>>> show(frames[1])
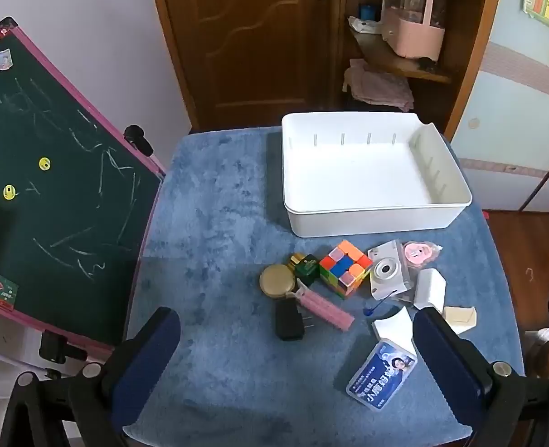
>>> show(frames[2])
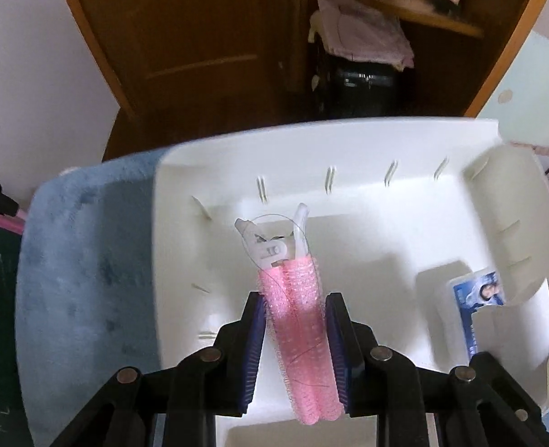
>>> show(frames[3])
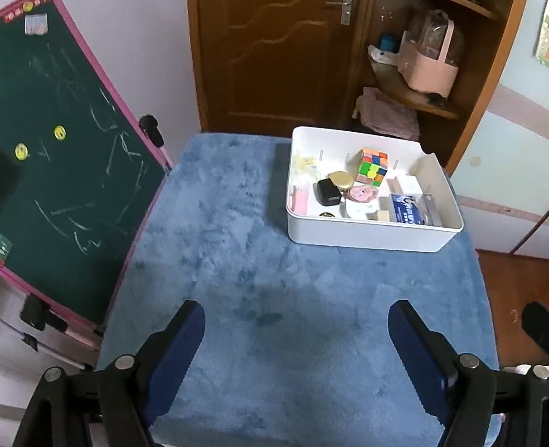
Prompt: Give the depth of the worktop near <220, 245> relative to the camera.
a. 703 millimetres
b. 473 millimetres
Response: b

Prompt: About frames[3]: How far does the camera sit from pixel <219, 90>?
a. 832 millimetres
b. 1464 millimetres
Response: b

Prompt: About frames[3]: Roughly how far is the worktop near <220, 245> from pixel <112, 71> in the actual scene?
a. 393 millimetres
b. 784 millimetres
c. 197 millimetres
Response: b

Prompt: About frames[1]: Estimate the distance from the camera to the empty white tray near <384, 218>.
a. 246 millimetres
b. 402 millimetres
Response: b

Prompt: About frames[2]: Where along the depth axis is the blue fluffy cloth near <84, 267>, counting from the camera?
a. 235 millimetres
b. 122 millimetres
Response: a

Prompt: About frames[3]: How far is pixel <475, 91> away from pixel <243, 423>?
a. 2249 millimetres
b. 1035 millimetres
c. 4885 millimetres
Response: b

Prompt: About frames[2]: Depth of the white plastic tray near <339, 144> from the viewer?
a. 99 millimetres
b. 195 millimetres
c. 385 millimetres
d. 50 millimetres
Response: b

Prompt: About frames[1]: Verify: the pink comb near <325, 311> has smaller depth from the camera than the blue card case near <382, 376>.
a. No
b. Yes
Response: a

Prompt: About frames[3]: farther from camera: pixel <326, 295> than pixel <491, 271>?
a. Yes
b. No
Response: b

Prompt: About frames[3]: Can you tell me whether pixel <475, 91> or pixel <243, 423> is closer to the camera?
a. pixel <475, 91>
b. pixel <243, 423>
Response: b

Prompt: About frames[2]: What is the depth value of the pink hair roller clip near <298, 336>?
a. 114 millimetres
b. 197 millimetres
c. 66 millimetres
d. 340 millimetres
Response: a

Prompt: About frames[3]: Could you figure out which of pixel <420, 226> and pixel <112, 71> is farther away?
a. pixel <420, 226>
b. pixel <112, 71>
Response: b

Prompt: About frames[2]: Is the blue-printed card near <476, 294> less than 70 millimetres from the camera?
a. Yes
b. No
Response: b

